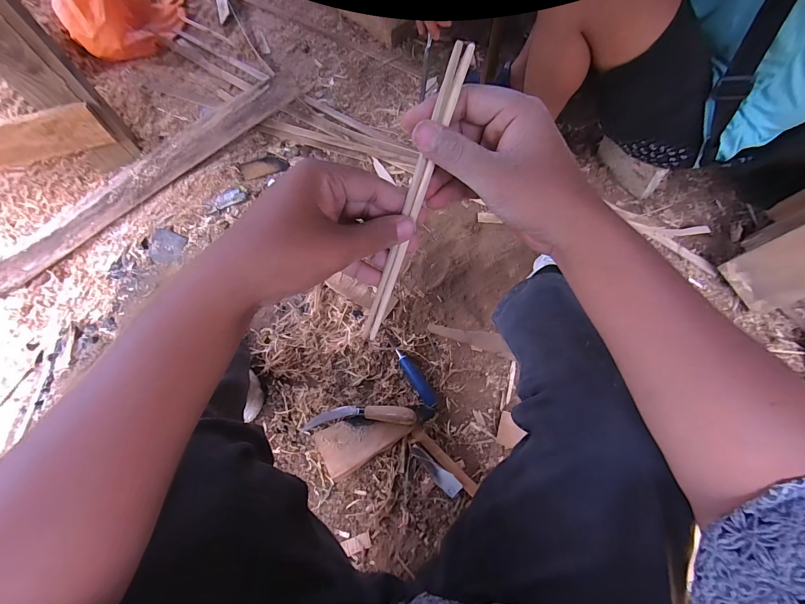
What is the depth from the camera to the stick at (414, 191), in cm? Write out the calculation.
Opposite edges: (465, 43), (369, 340)
True size across the line of sight ≈ 22.5 cm
Size in pixels = sqrt((465 - 369)^2 + (340 - 43)^2) = 312 px
Focal length ≈ 350 px
Depth = focal length * true size / size in pixels = 350 * 22.5 / 312 = 25.2 cm
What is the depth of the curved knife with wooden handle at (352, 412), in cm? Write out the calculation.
Opposite edges: (305, 424), (416, 417)
True size across the line of sight ≈ 19.7 cm
Size in pixels = sqrt((416 - 305)^2 + (424 - 417)^2) = 111 px
Depth = focal length * true size / size in pixels = 350 * 19.7 / 111 = 62.1 cm
